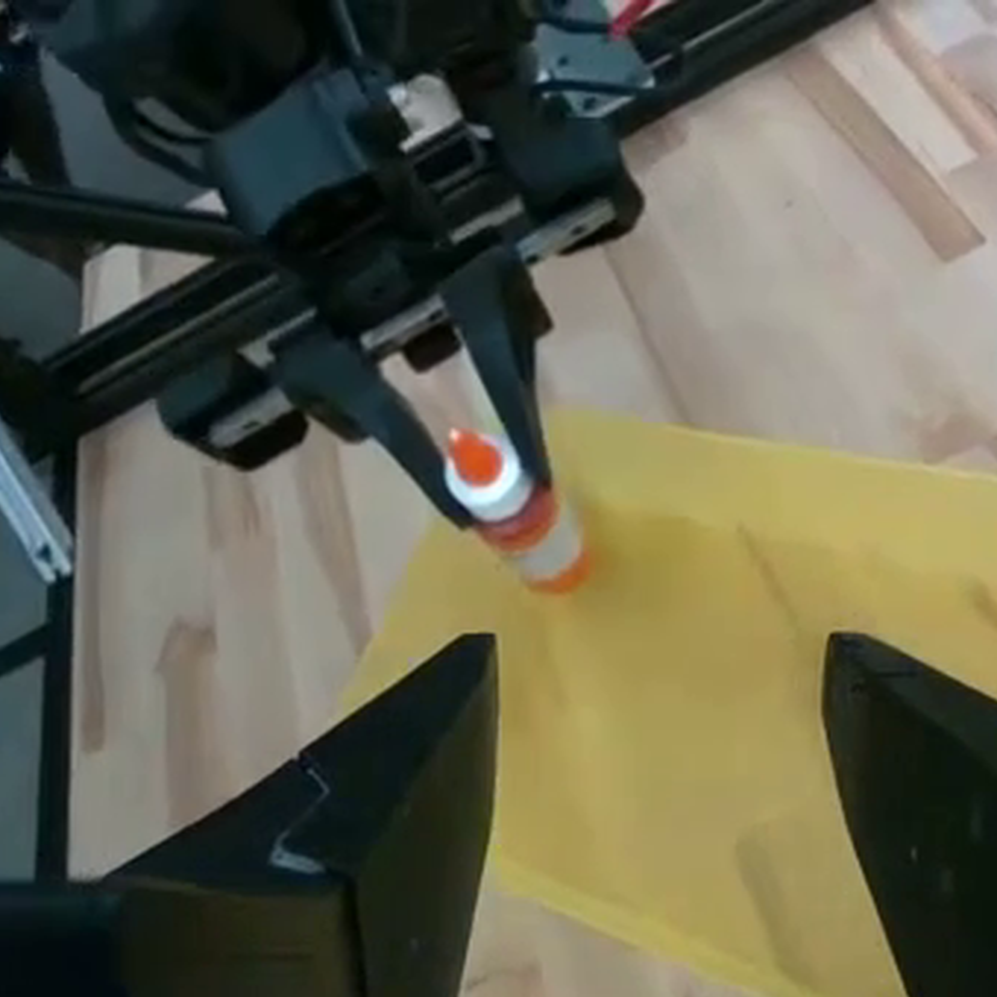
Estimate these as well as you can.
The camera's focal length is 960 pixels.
sideways move to the orange-capped bottle at pixel (526, 526) (cm) ... left 3.3
sideways offset of the translucent yellow plastic tray at pixel (775, 543) from fingertips (cm) ... right 7.0
the orange-capped bottle at pixel (526, 526) offset from the jaw tips along pointing direction (cm) ... 21.9
remaining end effector advance to the translucent yellow plastic tray at pixel (775, 543) (cm) ... 29.1
